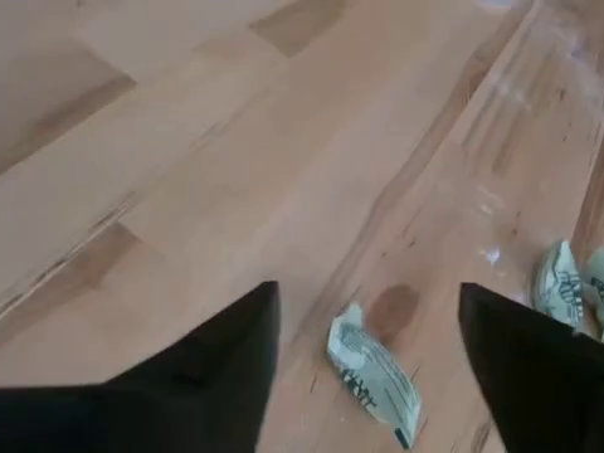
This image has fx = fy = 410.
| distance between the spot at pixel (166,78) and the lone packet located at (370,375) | 6.4 inches |
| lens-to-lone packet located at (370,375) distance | 5.8 inches |
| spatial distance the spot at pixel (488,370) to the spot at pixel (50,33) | 9.0 inches |
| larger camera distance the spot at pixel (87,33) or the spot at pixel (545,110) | the spot at pixel (545,110) |
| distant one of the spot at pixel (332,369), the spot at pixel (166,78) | the spot at pixel (166,78) |
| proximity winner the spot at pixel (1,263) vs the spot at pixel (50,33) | the spot at pixel (1,263) |
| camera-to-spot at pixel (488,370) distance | 3.4 inches |
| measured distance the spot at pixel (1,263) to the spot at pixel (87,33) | 4.7 inches |
